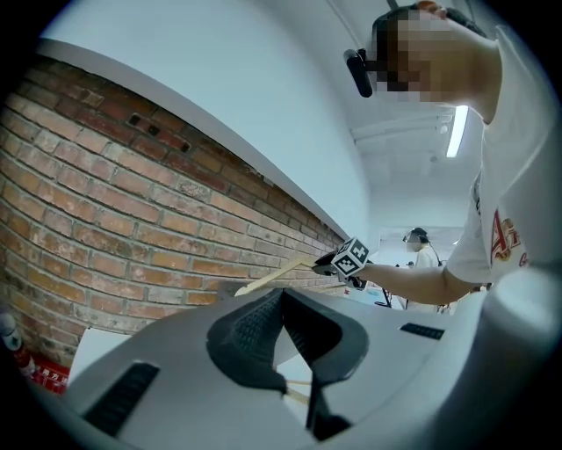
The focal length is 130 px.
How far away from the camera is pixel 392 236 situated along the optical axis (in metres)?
4.549

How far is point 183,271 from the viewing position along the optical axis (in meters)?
0.352

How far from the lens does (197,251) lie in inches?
15.31

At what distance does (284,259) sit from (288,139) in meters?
0.587

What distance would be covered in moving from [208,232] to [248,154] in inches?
11.80

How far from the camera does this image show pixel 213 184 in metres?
0.426

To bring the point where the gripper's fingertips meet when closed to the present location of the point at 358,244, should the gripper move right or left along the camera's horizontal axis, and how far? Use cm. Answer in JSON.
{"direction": "right", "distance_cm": 20.4}

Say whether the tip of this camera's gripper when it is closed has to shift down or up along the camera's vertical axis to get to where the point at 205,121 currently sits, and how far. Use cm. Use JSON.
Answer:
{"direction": "up", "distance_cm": 34.6}

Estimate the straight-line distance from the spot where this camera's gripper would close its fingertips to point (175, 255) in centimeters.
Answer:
40.0

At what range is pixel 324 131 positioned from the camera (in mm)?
772

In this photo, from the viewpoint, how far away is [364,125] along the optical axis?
125.8cm

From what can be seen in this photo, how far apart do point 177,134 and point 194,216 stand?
0.920 feet

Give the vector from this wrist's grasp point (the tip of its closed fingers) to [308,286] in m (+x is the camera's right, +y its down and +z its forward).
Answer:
(0.201, 0.398, 0.802)

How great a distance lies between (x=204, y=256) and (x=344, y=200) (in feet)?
3.552

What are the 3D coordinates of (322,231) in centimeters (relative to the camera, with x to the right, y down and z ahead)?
(34.6, 5.7, 104.9)

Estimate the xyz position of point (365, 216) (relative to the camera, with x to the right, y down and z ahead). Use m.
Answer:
(1.457, -0.136, 2.034)

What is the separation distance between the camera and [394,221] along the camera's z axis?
7.273 feet

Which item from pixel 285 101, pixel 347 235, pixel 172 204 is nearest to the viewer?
pixel 172 204

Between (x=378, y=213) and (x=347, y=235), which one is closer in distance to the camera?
(x=347, y=235)

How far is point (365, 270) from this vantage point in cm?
33.4

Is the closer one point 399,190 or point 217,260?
point 217,260

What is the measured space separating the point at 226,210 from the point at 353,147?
1.766 meters

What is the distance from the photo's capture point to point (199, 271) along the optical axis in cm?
39.3

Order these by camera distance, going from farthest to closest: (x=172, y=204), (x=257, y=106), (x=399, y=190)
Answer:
(x=399, y=190) → (x=257, y=106) → (x=172, y=204)

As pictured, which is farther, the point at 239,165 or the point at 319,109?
the point at 319,109

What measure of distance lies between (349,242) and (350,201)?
1052 mm

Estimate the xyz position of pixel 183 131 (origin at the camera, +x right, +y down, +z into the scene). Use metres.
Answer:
(-0.317, -0.308, 0.327)
